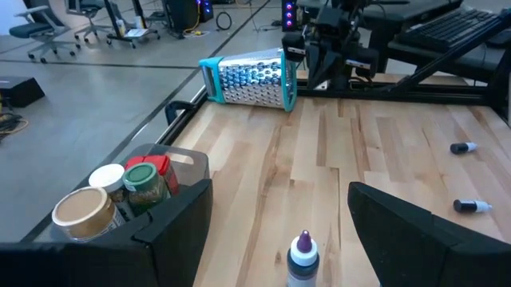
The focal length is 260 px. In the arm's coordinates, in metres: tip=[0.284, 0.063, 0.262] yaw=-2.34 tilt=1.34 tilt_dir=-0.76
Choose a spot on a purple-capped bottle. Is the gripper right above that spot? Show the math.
Purple-capped bottle: pixel (302, 253)
Spot straight below the gripper: below the image
Offset right in the image: about 0.024 m
Offset up in the image: about 0.076 m
Image right, in the arm's axes = (cos(yaw), sin(yaw)) = (cos(-2.34), sin(-2.34)) = (-0.696, -0.718)
Image up, in the arm's axes = (-sin(yaw), cos(yaw)) = (0.718, -0.696)
Move = offset right * image right + offset up * image up = 0.024 * (-0.696, -0.718) + 0.076 * (0.718, -0.696) = (0.038, -0.070) m
Target = tip + move = (0.284, 0.063) + (0.038, -0.070) = (0.322, -0.007) m
Distance to move = sqrt(0.038^2 + (-0.070)^2) = 0.080 m
Lined up (within 0.02 m)? 0.080 >= 0.02, so no
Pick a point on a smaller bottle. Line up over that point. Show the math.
Smaller bottle: pixel (465, 206)
Spot straight below the gripper: below the image
Offset right in the image: about 0.292 m
Offset up in the image: about 0.196 m
Image right, in the arm's axes = (cos(yaw), sin(yaw)) = (cos(-2.34), sin(-2.34)) = (-0.696, -0.718)
Image up, in the arm's axes = (-sin(yaw), cos(yaw)) = (0.718, -0.696)
Move = offset right * image right + offset up * image up = 0.292 * (-0.696, -0.718) + 0.196 * (0.718, -0.696) = (-0.063, -0.346) m
Target = tip + move = (0.284, 0.063) + (-0.063, -0.346) = (0.221, -0.283) m
Distance to move = sqrt((-0.063)^2 + (-0.346)^2) = 0.352 m
Lined up to begin with (within 0.02 m)? 0.352 >= 0.02, so no
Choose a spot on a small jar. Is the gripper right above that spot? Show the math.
Small jar: pixel (144, 182)
Spot straight below the gripper: below the image
Offset right in the image: about -0.166 m
Offset up in the image: about 0.172 m
Image right, in the arm's axes = (cos(yaw), sin(yaw)) = (cos(-2.34), sin(-2.34)) = (-0.696, -0.718)
Image up, in the arm's axes = (-sin(yaw), cos(yaw)) = (0.718, -0.696)
Move = offset right * image right + offset up * image up = -0.166 * (-0.696, -0.718) + 0.172 * (0.718, -0.696) = (0.239, -0.001) m
Target = tip + move = (0.284, 0.063) + (0.239, -0.001) = (0.523, 0.062) m
Distance to move = sqrt(0.239^2 + (-0.001)^2) = 0.239 m
Lined up (within 0.02 m)? 0.239 >= 0.02, so no
